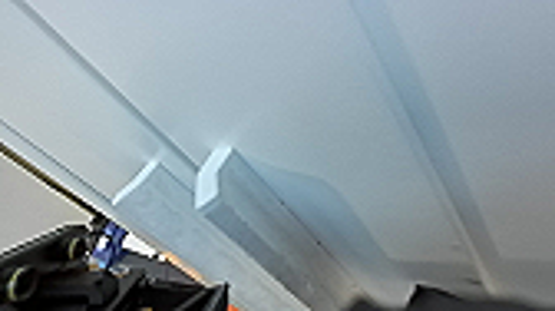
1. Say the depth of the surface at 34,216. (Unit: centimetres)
163.0 centimetres
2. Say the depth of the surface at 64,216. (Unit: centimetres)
170.3 centimetres
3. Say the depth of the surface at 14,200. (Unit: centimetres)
158.5 centimetres
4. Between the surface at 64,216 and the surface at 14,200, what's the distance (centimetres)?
25.4 centimetres
